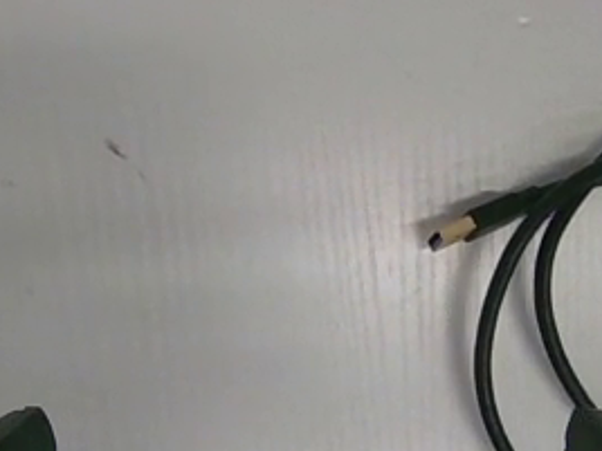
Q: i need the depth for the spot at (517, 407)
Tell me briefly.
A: Close to 291 millimetres.
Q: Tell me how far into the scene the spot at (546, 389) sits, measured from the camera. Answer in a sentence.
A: The spot at (546, 389) sits about 292 millimetres away.
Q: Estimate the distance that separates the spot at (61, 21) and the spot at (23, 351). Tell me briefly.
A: Around 101 millimetres.
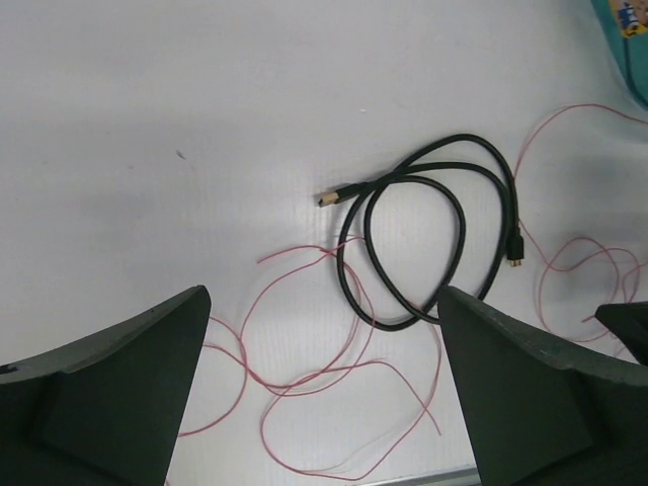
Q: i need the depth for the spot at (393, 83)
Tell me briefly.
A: Close to 297 millimetres.
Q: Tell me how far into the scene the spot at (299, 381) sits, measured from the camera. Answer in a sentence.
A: The spot at (299, 381) sits about 309 millimetres away.
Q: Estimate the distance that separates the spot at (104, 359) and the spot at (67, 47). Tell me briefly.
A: Around 255 millimetres.
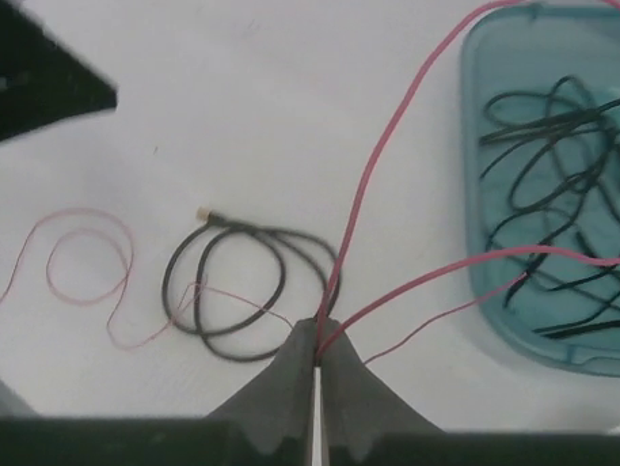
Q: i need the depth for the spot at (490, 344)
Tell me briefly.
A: Close to 485 millimetres.
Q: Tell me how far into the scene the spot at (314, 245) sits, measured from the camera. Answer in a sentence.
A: The spot at (314, 245) sits about 535 millimetres away.
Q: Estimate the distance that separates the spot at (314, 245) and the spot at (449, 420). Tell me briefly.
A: Around 210 millimetres.
